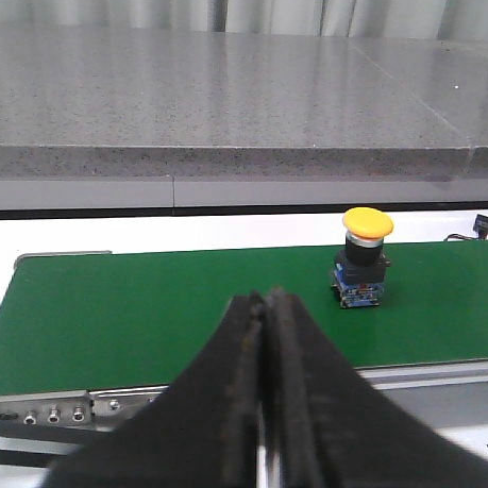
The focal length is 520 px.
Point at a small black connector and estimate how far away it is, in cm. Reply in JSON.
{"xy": [483, 222], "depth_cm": 66.8}
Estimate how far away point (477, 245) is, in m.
0.508
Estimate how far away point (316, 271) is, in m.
0.457
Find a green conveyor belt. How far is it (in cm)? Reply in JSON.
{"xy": [107, 320], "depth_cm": 39.0}
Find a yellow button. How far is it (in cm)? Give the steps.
Position in the image: (367, 222)
Endpoints: (343, 223), (392, 223)
Span in the image = 392 - 343 = 49 px
Actual span ≈ 3.7 cm
Depth = focal length · actual span / span in the image = 520 · 3.7 / 49 = 39.3 cm
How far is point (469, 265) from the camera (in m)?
0.476
